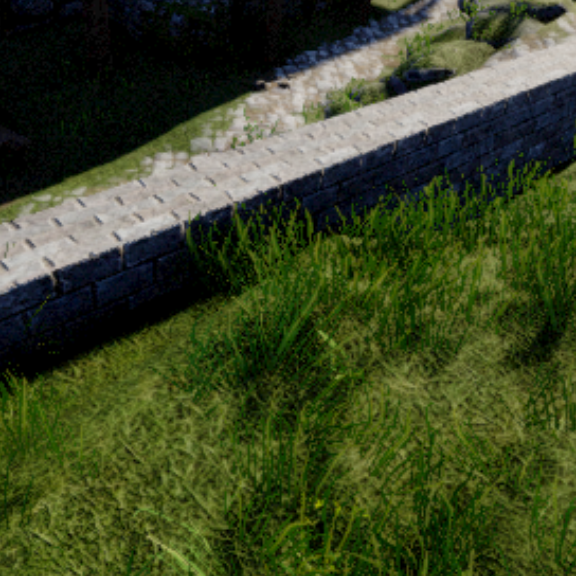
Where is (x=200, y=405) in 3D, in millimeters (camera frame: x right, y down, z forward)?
(-357, 500, 2987)

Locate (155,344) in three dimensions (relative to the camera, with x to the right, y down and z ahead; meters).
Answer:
(-0.69, 0.30, 3.82)

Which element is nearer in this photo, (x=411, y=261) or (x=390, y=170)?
(x=411, y=261)

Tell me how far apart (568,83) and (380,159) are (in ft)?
9.18

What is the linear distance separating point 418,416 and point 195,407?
0.99 metres

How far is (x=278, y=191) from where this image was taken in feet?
14.4

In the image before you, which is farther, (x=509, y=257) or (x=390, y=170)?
(x=390, y=170)

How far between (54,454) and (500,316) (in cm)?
224

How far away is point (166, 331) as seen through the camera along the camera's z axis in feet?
12.9

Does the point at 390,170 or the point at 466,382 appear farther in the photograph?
the point at 390,170

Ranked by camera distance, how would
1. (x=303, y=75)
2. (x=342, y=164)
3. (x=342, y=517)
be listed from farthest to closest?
(x=303, y=75) → (x=342, y=164) → (x=342, y=517)

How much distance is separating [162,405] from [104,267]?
1106 mm

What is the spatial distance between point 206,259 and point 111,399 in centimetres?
141

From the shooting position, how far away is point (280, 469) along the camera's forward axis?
278 cm

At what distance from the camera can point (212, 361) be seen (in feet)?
9.60

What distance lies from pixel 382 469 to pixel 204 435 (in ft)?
2.47

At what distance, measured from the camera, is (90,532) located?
8.43ft

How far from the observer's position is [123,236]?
3.84 m

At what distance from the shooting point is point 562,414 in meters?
3.11

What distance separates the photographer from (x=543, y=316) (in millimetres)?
3553

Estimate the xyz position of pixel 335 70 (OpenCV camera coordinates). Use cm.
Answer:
(122, -523, 1612)

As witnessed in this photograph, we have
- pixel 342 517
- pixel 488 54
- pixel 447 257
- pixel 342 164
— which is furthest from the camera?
pixel 488 54

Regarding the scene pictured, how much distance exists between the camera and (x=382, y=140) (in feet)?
16.2
